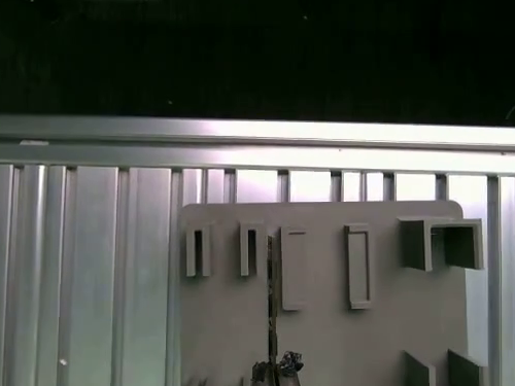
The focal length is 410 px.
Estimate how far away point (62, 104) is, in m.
1.08
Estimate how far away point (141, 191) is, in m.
0.30
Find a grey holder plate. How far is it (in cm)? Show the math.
Position in the image: (370, 278)
Edge pixels: (181, 315), (465, 311)
Size in the image = √((465 - 181)² + (315 - 311)²) = 284 px
True size ≈ 20.4 cm
Depth = focal length × true size / size in the image = 410 × 20.4 / 284 = 29.5 cm
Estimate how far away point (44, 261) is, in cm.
29.8
